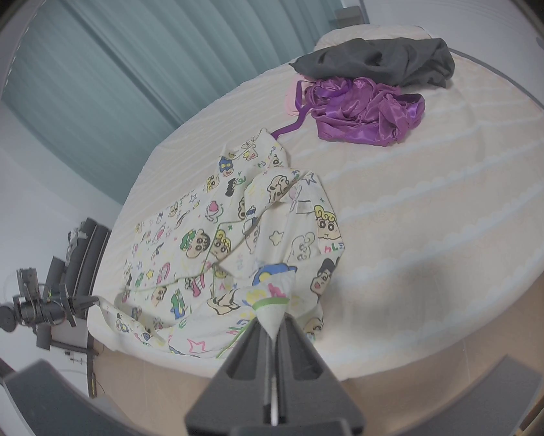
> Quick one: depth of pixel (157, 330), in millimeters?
I'd say 223 mm.
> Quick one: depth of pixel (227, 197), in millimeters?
I'd say 320 mm.
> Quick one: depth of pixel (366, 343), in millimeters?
I'd say 126 mm.
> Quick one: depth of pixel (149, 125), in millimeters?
I'd say 1284 mm.
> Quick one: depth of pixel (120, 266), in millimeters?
I'd say 445 mm.
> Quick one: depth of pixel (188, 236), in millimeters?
I'd say 314 mm.
